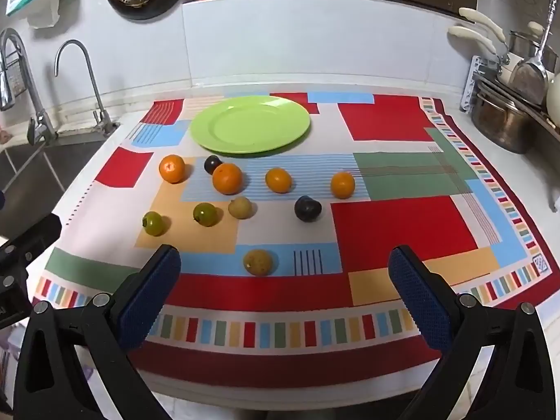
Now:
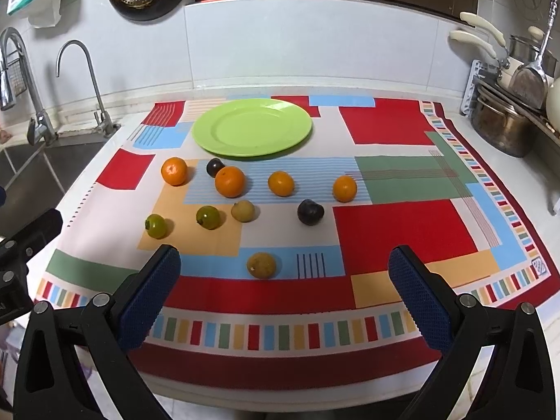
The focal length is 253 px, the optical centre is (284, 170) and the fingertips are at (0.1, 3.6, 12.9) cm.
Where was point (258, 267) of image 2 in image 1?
[254, 264]
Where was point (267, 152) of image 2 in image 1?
[265, 149]
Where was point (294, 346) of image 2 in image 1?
[290, 344]
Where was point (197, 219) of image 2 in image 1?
[194, 216]
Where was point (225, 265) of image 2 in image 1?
[222, 262]
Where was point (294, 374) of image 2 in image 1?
[290, 372]
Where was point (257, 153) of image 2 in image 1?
[255, 150]
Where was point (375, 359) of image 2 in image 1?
[374, 357]
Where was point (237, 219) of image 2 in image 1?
[234, 216]
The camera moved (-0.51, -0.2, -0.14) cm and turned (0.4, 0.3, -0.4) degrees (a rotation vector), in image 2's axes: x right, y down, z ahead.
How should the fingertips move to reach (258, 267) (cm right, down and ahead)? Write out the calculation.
In image 1: (254, 264)
Lens distortion: small
Without the rotation = (254, 264) rotated by (-0.4, -0.3, 0.4) degrees = (252, 266)
Shift in x = 252 − 258 = -6 px, too small to triangulate
Estimated depth ≈ 22.3 cm
Right of the camera ≈ -2.5 cm
Down from the camera ≈ 9.1 cm
Offset = (right, down, depth) − fingertips = (-2.5, 9.1, 22.3) − (0.1, 3.6, 12.9) = (-2.6, 5.5, 9.4) cm
Would the fingertips close on that exact spot? no
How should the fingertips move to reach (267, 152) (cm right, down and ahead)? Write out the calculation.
In image 1: (265, 149)
Lens distortion: small
Without the rotation = (265, 149) rotated by (-0.4, -0.3, 0.4) degrees = (264, 151)
Shift in x = 264 − 267 = -3 px, too small to triangulate
Estimated depth ≈ 37.2 cm
Right of the camera = (x − centre x) × depth / focal length = (267 − 284) × 37.2 / 253 = -2.5 cm
Down from the camera = (y − centre y) × depth / focal length = (152 − 170) × 37.2 / 253 = -2.6 cm
Offset = (right, down, depth) − fingertips = (-2.5, -2.6, 37.2) − (0.1, 3.6, 12.9) = (-2.6, -6.2, 24.3) cm
Would the fingertips close on that exact spot? no
